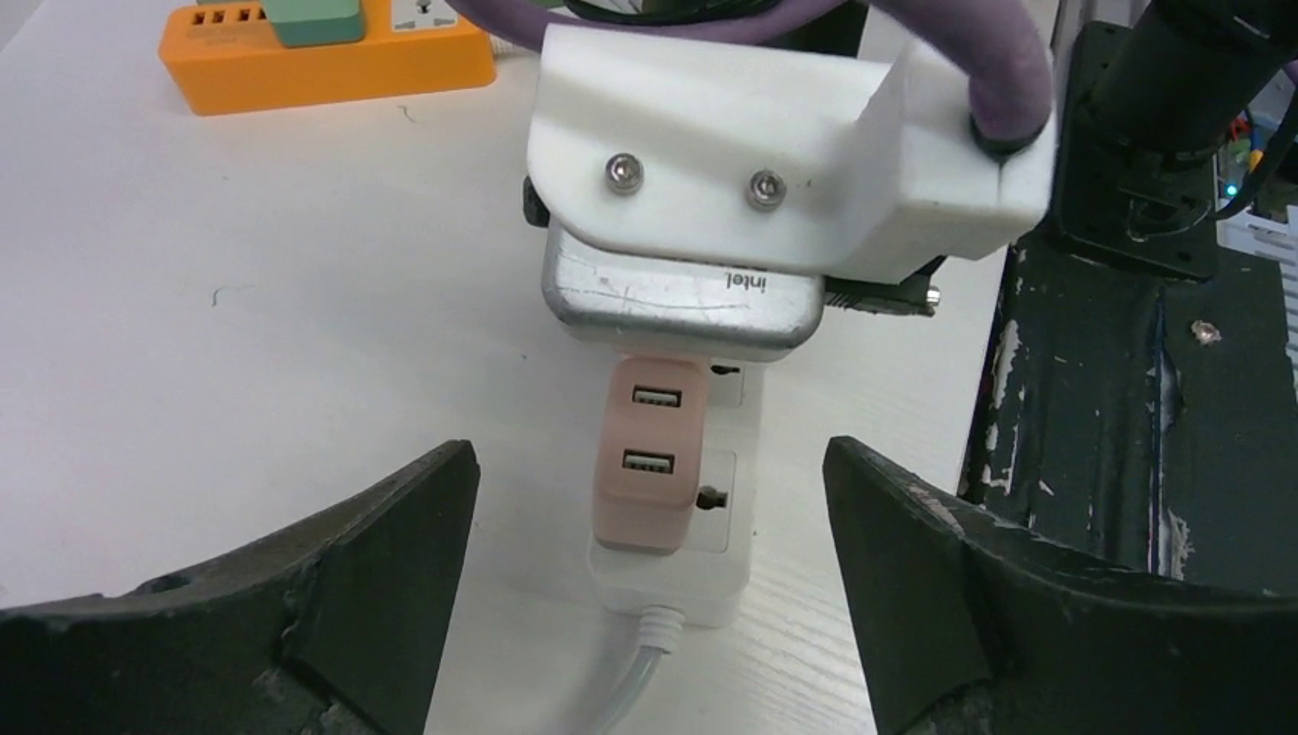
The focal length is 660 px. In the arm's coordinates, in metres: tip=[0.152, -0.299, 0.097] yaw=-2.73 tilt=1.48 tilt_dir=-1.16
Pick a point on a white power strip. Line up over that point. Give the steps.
White power strip: at (691, 581)
Going straight down, the gripper lands at: (650, 452)
Error right in the image ≈ 0.012 m
Error up in the image ≈ -0.011 m
Image right, in the arm's axes = (cos(yaw), sin(yaw)) = (cos(-2.73), sin(-2.73)) = (-0.916, -0.400)
Image up, in the arm's axes = (-sin(yaw), cos(yaw)) = (0.400, -0.916)
Move = error right × image right + error up × image up = 0.012 × (-0.916, -0.400) + (-0.011) × (0.400, -0.916) = (-0.015, 0.005) m
Target = tip + move = (0.152, -0.299) + (-0.015, 0.005) = (0.137, -0.294) m
Length of the move = √((-0.015)² + 0.005²) = 0.016 m
Already lined up (within 0.02 m)? 0.016 < 0.02, so yes
